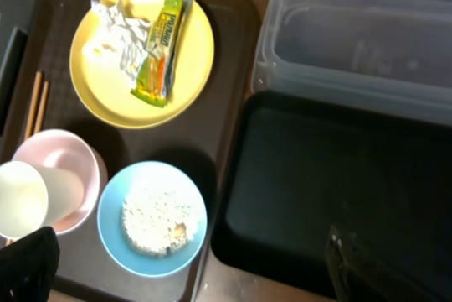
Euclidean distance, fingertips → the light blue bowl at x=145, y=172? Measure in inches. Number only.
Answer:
8.9
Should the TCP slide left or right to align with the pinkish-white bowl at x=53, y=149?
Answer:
left
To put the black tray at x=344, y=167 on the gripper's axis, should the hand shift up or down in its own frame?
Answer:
down
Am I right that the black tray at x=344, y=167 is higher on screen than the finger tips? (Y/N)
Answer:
Y
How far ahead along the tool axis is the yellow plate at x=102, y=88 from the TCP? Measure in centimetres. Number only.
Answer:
28.1
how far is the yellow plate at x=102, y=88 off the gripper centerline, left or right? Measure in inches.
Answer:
4.4 left
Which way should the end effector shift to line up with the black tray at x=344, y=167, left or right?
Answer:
right
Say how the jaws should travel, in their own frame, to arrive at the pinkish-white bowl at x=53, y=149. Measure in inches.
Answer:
6.5 left; 2.6 down; 9.0 forward
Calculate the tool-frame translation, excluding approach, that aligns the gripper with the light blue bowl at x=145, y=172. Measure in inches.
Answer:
2.0 left; 3.3 down
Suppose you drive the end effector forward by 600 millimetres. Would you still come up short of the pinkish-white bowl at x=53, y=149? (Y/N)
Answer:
N
